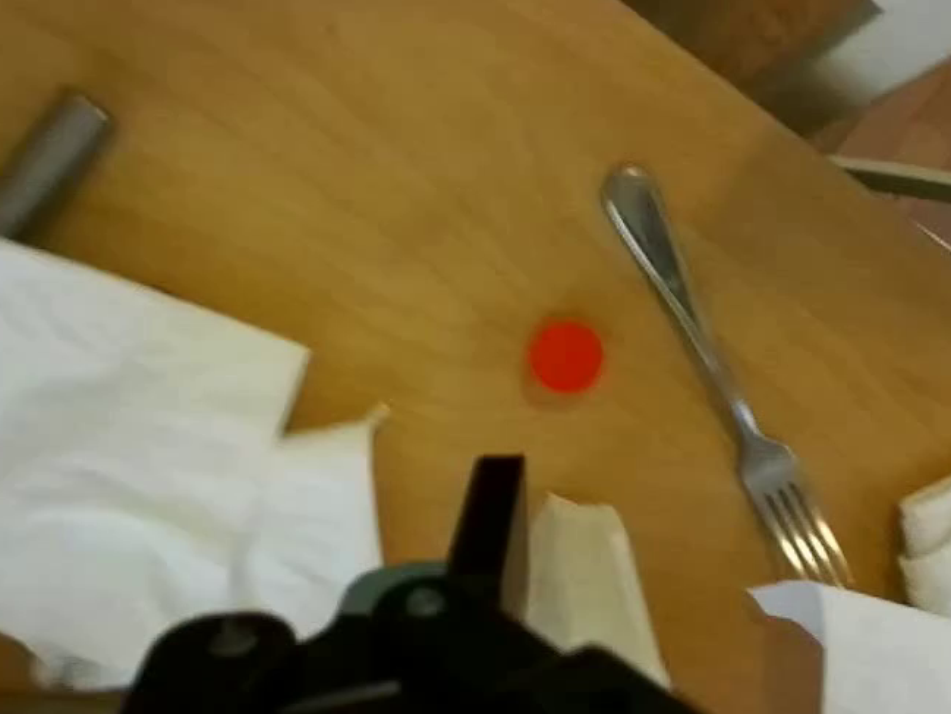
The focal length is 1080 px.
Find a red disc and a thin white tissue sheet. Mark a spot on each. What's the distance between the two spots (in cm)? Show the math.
Red disc: at (563, 354), depth ≈ 46.9 cm
Thin white tissue sheet: at (68, 466), depth ≈ 43.5 cm
Offset across the image ≈ 20.3 cm
Depth offset = 46.9 − 43.5 = 3.4 cm
Total distance = √(offset across the image² + depth offset²) = √(20.3² + 3.4²) = 20.6 cm
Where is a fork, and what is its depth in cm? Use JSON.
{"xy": [792, 518], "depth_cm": 49.8}
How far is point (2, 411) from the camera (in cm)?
43.1
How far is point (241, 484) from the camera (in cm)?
44.1
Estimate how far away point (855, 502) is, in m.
0.507
